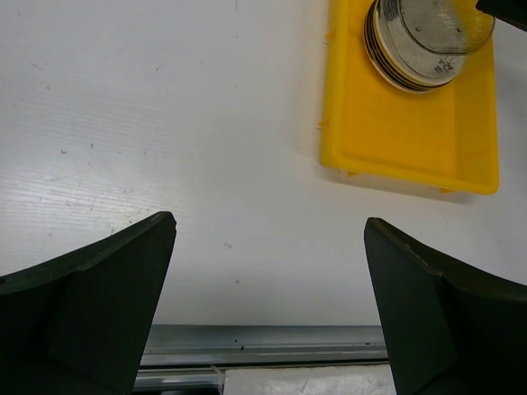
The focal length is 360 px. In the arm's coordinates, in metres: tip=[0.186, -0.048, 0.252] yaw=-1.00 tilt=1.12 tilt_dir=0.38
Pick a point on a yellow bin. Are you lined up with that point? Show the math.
Yellow bin: at (435, 139)
Going straight down, the gripper lands at: (195, 241)
Gap right in the picture ≈ 0.331 m
Gap up in the picture ≈ 0.151 m
Picture right, in the arm's axes = (cos(yaw), sin(yaw)) = (cos(-1.00), sin(-1.00)) = (0.540, -0.841)
Picture up, in the arm's axes = (-sin(yaw), cos(yaw)) = (0.841, 0.540)
Move = gap right × picture right + gap up × picture up = 0.331 × (0.540, -0.841) + 0.151 × (0.841, 0.540) = (0.306, -0.197) m
Target = tip + move = (0.186, -0.048) + (0.306, -0.197) = (0.492, -0.245) m
Length of the move = √(0.306² + (-0.197)²) = 0.364 m
Lined up (within 0.02 m)? 0.364 ≥ 0.02, so no
